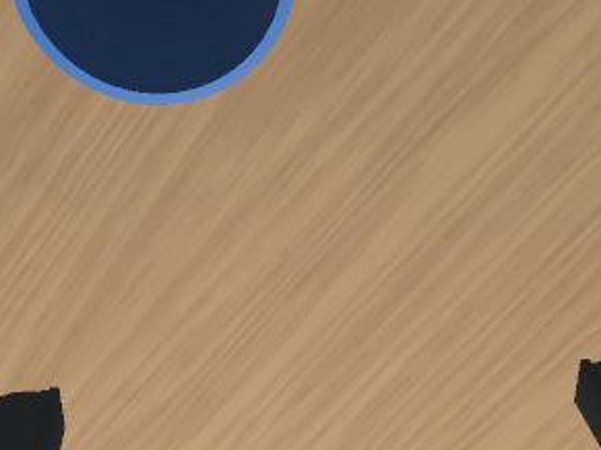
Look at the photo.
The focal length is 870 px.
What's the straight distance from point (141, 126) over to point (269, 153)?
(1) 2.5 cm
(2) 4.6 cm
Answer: (2) 4.6 cm
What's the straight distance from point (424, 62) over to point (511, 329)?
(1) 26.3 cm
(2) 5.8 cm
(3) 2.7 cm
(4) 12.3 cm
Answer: (4) 12.3 cm
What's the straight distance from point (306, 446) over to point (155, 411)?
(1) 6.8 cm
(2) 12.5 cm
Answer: (1) 6.8 cm
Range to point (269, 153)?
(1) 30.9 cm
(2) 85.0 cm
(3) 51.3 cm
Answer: (1) 30.9 cm
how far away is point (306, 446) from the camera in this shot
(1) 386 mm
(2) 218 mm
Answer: (1) 386 mm
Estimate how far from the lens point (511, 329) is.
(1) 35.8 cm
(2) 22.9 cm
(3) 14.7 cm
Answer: (1) 35.8 cm
